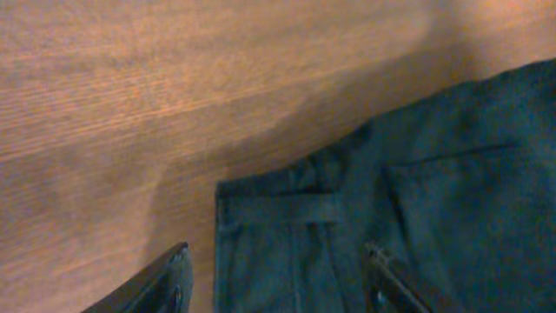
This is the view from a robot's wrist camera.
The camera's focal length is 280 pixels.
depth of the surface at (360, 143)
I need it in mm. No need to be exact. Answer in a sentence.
The distance from the camera to the surface at (360, 143) is 188 mm.
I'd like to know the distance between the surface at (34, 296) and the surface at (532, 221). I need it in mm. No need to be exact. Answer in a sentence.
Measured in 3D, the distance from the surface at (34, 296) to the surface at (532, 221) is 283 mm.
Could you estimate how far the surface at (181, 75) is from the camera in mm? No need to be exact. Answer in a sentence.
The image puts the surface at (181, 75) at a depth of 173 mm.
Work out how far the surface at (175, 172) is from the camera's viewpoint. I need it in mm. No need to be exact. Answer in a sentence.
The range from the camera to the surface at (175, 172) is 162 mm.
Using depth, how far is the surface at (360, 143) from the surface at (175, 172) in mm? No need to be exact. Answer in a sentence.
distance from the surface at (360, 143) to the surface at (175, 172) is roughly 118 mm
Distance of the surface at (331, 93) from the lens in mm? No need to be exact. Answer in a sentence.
The distance from the camera to the surface at (331, 93) is 202 mm.
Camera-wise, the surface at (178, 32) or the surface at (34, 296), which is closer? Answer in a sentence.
Depth-wise, of the surface at (178, 32) and the surface at (34, 296), the nearer is the surface at (34, 296).
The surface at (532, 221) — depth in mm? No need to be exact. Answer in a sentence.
The z-distance from the camera to the surface at (532, 221) is 178 mm.
